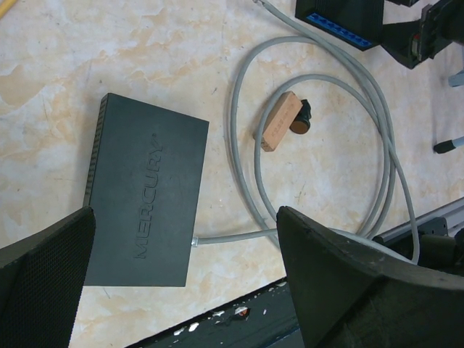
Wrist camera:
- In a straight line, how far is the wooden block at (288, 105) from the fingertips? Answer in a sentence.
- The gap between the jaw tips and the wooden block at (288, 105) is about 10.6 inches.
